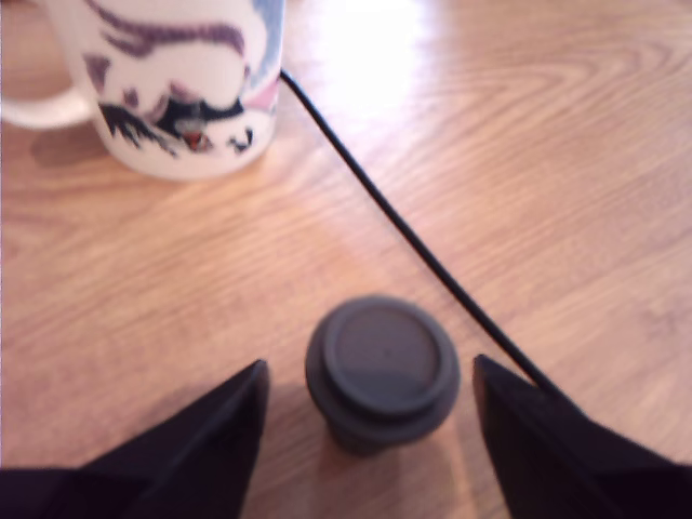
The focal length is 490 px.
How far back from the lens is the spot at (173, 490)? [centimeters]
about 8.2 cm
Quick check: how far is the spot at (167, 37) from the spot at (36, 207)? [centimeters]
about 7.9 cm
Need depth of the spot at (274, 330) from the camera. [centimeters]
about 15.3 cm
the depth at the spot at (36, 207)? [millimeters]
about 169 mm
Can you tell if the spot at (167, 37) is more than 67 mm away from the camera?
yes
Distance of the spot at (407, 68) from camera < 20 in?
yes
